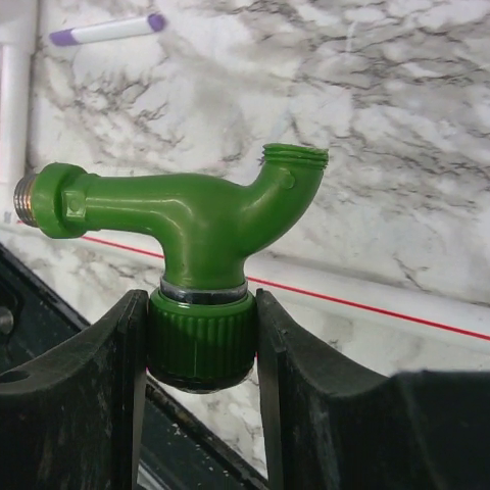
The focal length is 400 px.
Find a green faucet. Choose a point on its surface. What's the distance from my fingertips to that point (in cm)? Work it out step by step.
Where the fingertips would meet: at (202, 300), depth ≈ 14.9 cm
Green faucet: at (209, 222), depth ≈ 12.1 cm
Ahead = object depth - fingertip depth = 12.1 - 14.9 = -2.8 cm
Right of the fingertips ≈ 0.3 cm
Down from the fingertips ≈ -2.7 cm
Distance = √(ahead² + right² + down²) = √((-2.8)² + 0.3² + (-2.7)²) = 3.9 cm
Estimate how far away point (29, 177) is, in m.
0.139
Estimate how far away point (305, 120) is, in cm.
26.5
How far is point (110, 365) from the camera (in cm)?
8.6
